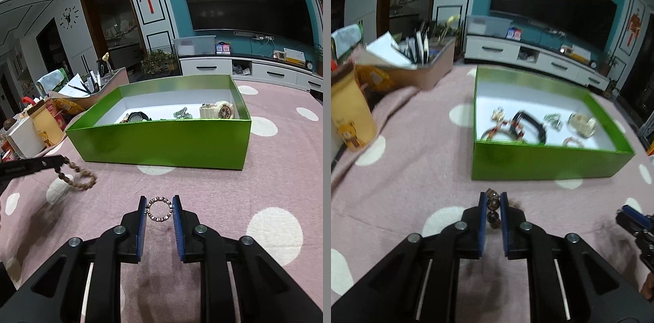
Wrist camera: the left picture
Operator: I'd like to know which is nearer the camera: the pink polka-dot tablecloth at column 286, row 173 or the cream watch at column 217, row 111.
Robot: pink polka-dot tablecloth
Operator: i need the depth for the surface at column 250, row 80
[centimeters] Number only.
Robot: 134.6
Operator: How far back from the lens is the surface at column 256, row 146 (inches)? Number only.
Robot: 8.0
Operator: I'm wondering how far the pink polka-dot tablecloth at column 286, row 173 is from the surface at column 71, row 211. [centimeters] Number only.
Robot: 31.2
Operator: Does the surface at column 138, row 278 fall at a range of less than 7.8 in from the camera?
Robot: Yes.
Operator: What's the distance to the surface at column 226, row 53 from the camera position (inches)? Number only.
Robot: 51.0
